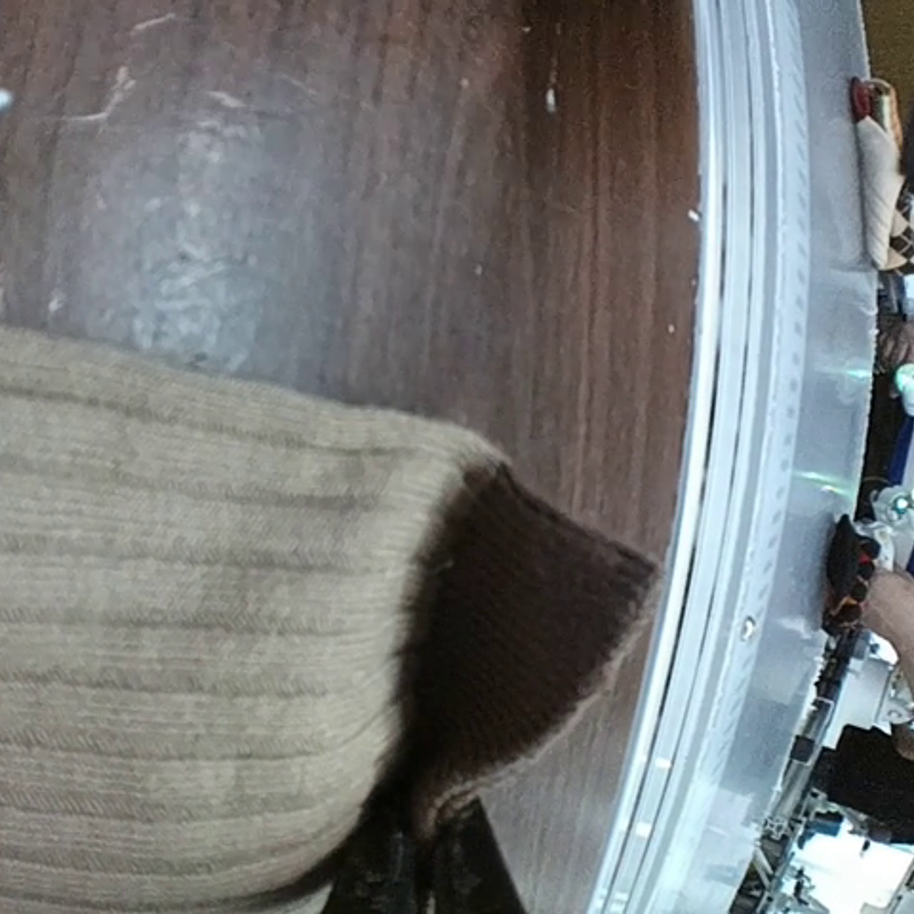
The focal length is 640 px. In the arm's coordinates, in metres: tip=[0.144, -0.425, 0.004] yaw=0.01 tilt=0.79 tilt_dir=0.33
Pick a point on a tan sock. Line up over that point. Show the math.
Tan sock: pixel (75, 646)
Spot straight below the gripper: (399, 793)
Gap right in the image ≈ -0.047 m
Gap up in the image ≈ 0.044 m
Image right, in the arm's axes = (cos(yaw), sin(yaw)) = (cos(0.01), sin(0.01)) = (1.000, 0.010)
Image up, in the arm's axes = (-sin(yaw), cos(yaw)) = (-0.010, 1.000)
Move = gap right * image right + gap up * image up = -0.047 * (1.000, 0.010) + 0.044 * (-0.010, 1.000) = (-0.047, 0.044) m
New position = tip + move = (0.144, -0.425) + (-0.047, 0.044) = (0.097, -0.381) m
Distance to move = sqrt((-0.047)^2 + 0.044^2) = 0.064 m
Lined up already (within 0.02 m)? 0.064 >= 0.02, so no
